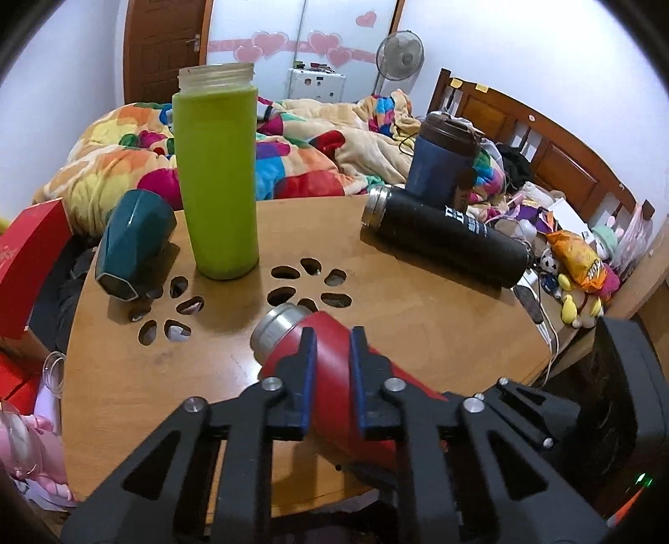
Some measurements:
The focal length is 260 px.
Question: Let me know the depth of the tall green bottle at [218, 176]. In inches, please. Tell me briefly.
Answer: Estimated at 6.1 inches.

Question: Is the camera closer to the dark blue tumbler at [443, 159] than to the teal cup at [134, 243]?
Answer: no

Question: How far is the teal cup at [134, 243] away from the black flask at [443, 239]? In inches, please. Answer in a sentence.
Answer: It comes to 11.9 inches.

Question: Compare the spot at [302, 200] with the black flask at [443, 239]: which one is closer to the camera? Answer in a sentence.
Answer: Pretty sure it's the black flask at [443, 239].

